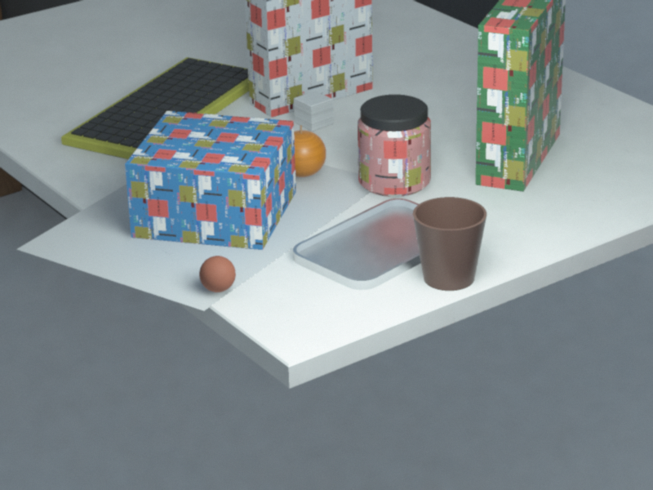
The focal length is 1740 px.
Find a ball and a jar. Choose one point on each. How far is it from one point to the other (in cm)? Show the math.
Ball: pixel (217, 273), depth: about 187.3 cm
Jar: pixel (394, 145), depth: about 205.4 cm
Gap across the image: about 24.7 cm
Depth gap = 205.4 - 187.3 = 18.1 cm
Distance = sqrt(gap across the image^2 + depth gap^2) = sqrt(24.7^2 + 18.1^2) = 30.6 cm
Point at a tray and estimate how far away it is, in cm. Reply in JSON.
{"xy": [364, 247], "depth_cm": 197.6}
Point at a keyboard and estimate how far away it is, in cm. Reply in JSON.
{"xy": [156, 98], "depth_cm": 233.3}
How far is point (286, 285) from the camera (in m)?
1.908
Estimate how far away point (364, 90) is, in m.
2.379
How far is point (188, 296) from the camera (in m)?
1.890
